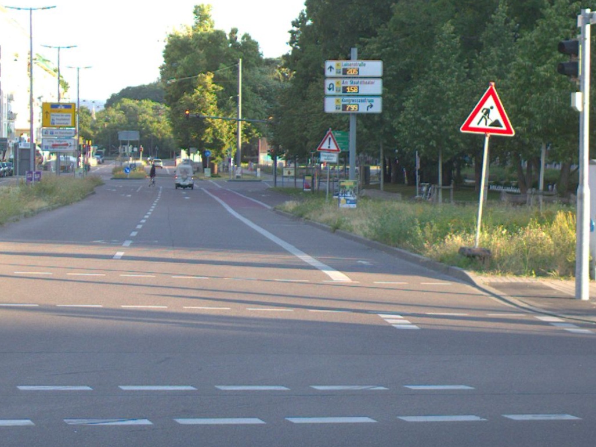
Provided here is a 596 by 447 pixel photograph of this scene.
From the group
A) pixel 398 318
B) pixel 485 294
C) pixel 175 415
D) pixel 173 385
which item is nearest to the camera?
pixel 175 415

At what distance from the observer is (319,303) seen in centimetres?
2406

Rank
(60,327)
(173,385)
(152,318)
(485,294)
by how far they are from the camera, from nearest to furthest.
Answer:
1. (173,385)
2. (60,327)
3. (152,318)
4. (485,294)

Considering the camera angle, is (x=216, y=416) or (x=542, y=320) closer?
(x=216, y=416)

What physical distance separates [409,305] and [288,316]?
2694 mm

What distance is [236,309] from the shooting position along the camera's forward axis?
22.9 metres

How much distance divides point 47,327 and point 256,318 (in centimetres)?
289

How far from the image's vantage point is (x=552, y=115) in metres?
41.4

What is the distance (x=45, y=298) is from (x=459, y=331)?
5.00 m

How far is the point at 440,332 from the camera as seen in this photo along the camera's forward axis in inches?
833

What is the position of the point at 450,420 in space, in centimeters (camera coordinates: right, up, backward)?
(99, -127, -1301)

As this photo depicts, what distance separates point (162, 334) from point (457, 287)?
9641 millimetres

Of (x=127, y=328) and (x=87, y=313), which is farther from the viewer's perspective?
(x=87, y=313)

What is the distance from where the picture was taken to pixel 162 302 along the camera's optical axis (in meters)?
23.3

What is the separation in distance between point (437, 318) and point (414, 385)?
7.48 meters

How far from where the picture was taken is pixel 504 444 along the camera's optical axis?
38.9 feet

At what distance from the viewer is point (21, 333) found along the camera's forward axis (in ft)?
62.4

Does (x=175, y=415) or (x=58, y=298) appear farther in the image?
(x=58, y=298)

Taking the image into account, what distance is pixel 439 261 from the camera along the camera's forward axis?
34377 millimetres

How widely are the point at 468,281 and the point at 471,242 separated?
20.2 feet

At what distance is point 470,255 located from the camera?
3217 centimetres

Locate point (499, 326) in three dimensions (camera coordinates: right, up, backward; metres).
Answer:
(2.25, -1.14, -22.31)

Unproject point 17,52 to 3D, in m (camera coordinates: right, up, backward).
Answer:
(-9.01, 5.46, -63.57)
